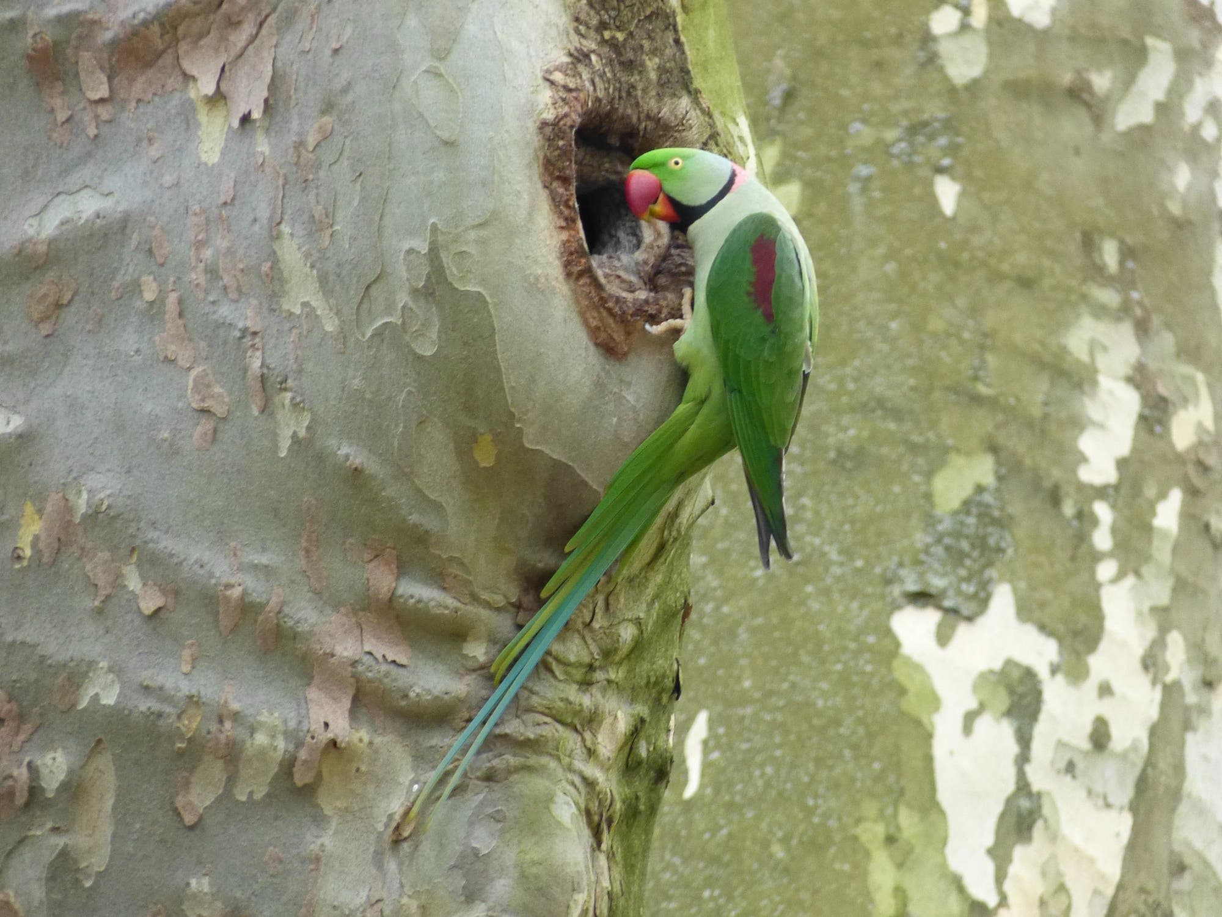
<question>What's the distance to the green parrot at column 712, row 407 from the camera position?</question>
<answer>That's 105.2 cm.</answer>
